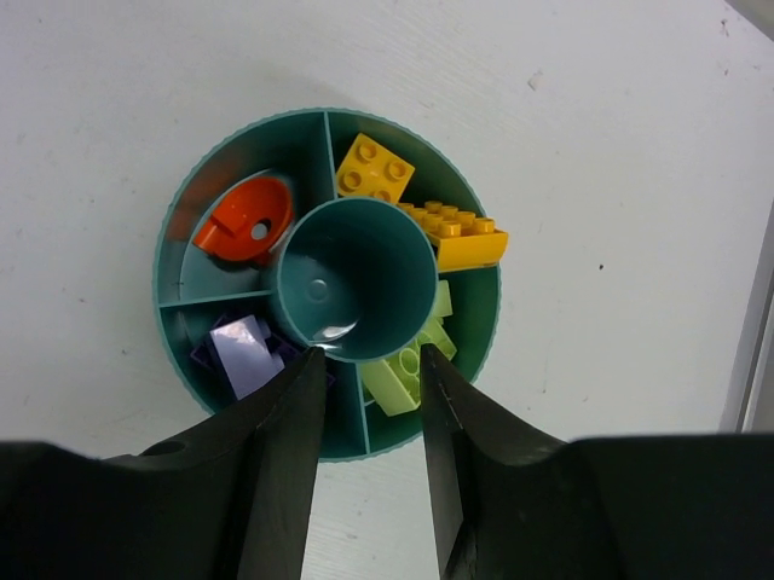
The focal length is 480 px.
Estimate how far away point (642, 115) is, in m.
0.385
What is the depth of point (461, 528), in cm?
6.2
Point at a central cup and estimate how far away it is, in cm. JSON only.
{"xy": [356, 272], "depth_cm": 26.1}
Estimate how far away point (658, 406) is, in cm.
37.7
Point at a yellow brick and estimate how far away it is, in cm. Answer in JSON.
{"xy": [371, 172], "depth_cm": 22.2}
